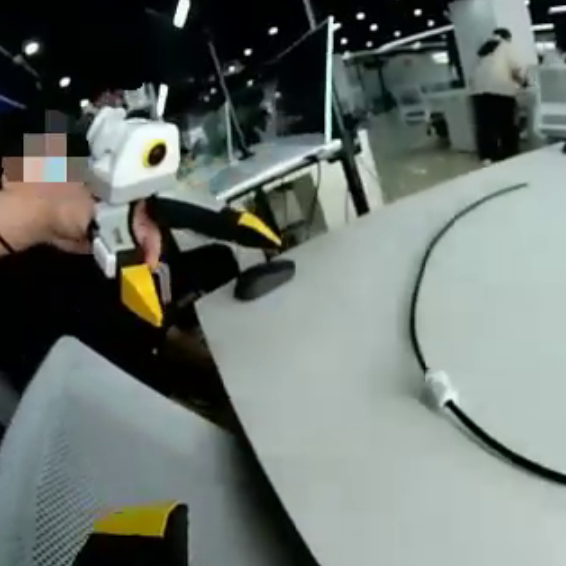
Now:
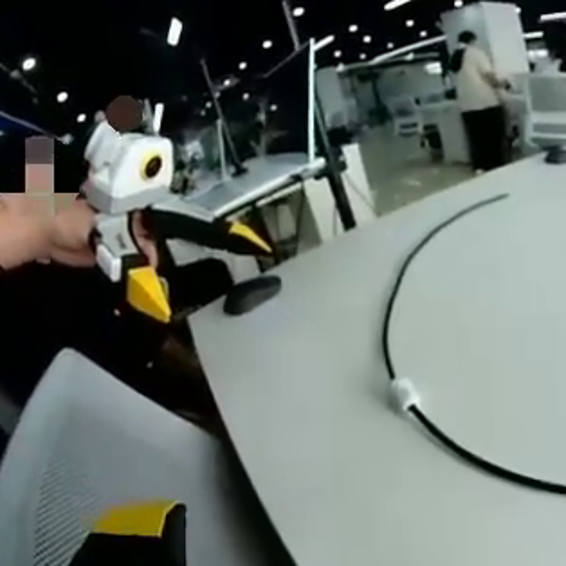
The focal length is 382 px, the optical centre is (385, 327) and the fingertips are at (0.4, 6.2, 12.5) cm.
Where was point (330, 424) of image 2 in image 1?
[356, 419]
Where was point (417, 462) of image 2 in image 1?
[454, 461]
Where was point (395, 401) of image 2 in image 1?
[430, 396]
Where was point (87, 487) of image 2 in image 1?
[87, 483]
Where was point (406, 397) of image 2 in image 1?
[442, 392]
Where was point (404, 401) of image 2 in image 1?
[440, 396]
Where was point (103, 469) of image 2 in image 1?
[105, 467]
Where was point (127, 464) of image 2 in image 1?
[131, 460]
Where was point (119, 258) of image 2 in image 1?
[114, 254]
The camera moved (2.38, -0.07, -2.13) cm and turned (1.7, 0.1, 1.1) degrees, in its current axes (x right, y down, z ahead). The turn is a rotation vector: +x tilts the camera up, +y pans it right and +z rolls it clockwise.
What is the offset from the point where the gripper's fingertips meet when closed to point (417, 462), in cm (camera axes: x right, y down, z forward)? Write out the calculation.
In image 1: (454, 461)
Lens distortion: small
With the camera's turn undone = (454, 461) rotated by (-1.7, -0.1, -1.1) degrees = (457, 472)
Disparity in x = 457 - 417 = 40 px
Pixels from centre = 457 - 385 = 72 px
Depth = (focal length · move right - pixels from centre · move ahead) / disparity = (382 · 2.38 - 72 · (-2.13)) / 40 = (909.16 - (-153.36)) / 40 = 1062.52 / 40 = 26.6 cm
Right of the camera ≈ 2.3 cm
Down from the camera ≈ 9.8 cm
From the fingertips = (right, down, depth) - fingertips = (2.3, 9.8, 26.6) - (0.4, 6.2, 12.5) = (1.9, 3.6, 14.1) cm
Is that point where the fingertips would close? no
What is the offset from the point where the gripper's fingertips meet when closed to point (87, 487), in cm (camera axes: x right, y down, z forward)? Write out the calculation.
In image 1: (87, 483)
Lens distortion: too large to triangulate
Depth by eye ≈ 19.6 cm
Right of the camera ≈ -21.7 cm
Down from the camera ≈ 11.7 cm
From the fingertips = (right, down, depth) - fingertips = (-21.7, 11.7, 19.6) - (0.4, 6.2, 12.5) = (-22.1, 5.5, 7.1) cm
Is that point where the fingertips would close? no
